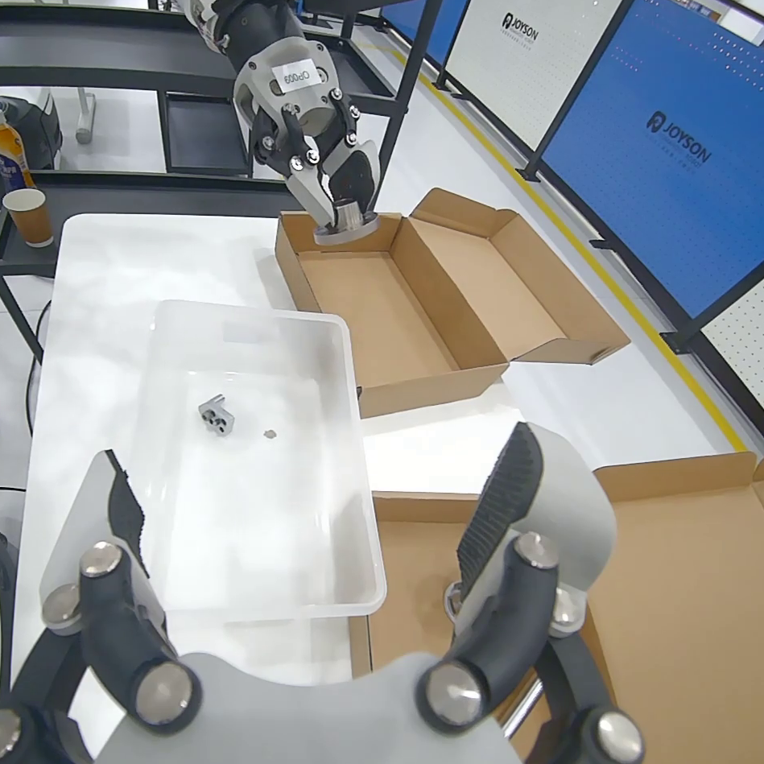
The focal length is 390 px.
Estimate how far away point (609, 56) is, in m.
1.739
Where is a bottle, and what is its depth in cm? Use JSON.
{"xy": [4, 150], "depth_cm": 73.9}
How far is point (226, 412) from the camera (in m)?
0.426
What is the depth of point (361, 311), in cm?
55.8
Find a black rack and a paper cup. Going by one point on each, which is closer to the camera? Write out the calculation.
Black rack: pixel (64, 68), depth ~ 55.7 cm
Paper cup: pixel (26, 217), depth ~ 75.0 cm
Compare the depths: 55.7 < 75.0
Answer: black rack
